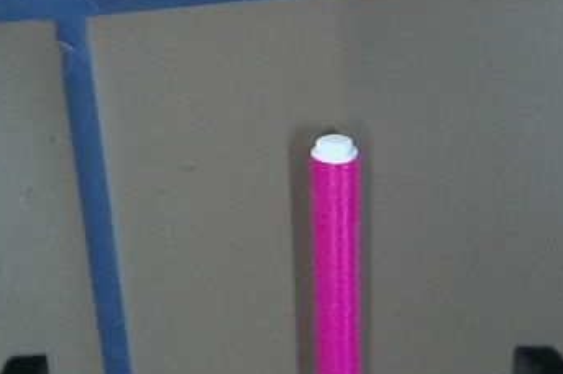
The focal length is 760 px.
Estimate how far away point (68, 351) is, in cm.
27.6
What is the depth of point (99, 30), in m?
0.243
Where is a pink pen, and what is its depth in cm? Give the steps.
Pixel: (335, 158)
Edges: (315, 307), (358, 307)
Apparent size = 358 - 315 = 43 px
Real size ≈ 1.5 cm
Distance = focal length * real size / apparent size = 760 * 1.5 / 43 = 26.5 cm
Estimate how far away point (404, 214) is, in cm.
26.6
